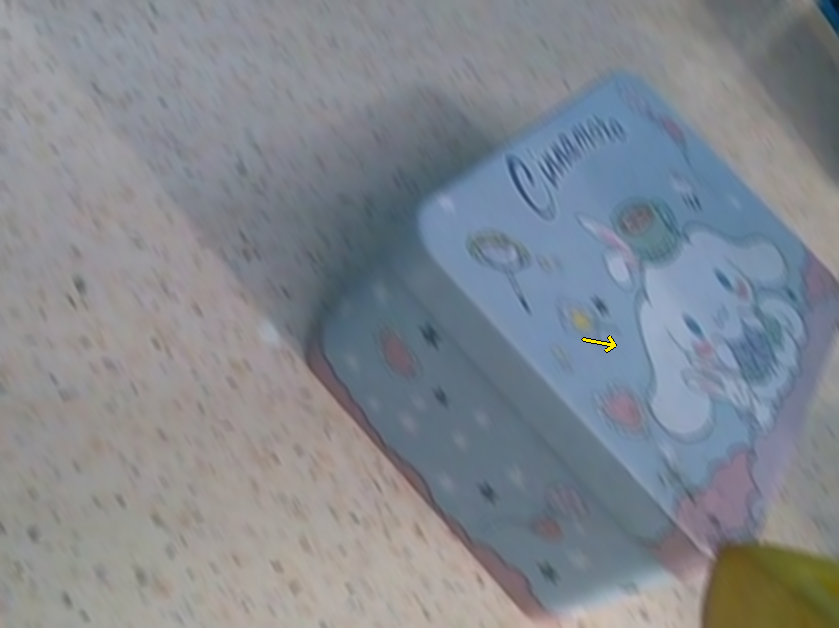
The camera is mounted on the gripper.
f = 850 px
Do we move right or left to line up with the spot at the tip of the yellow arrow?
right
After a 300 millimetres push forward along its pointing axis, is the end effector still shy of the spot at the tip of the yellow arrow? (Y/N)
N
